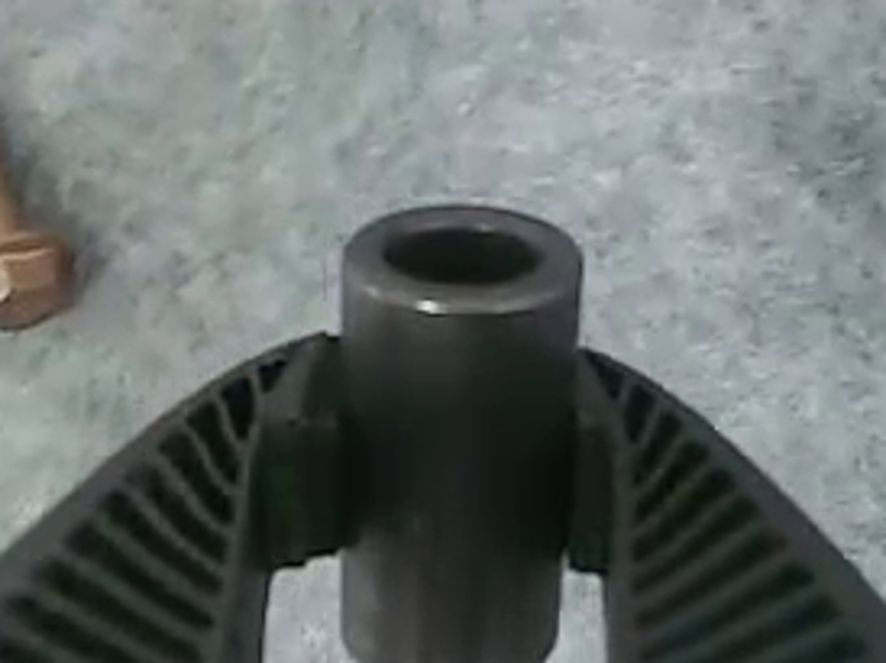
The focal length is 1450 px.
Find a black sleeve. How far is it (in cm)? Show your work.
Location: (454, 457)
Endpoints: (350, 449), (577, 449)
Size in the image = 577 − 350 = 227 px
Actual size ≈ 1.7 cm
Distance from the camera = focal length × actual size / size in the image = 1450 × 1.7 / 227 = 10.9 cm
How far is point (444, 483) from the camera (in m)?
0.105
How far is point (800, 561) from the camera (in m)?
0.098
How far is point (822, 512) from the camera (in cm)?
20.7
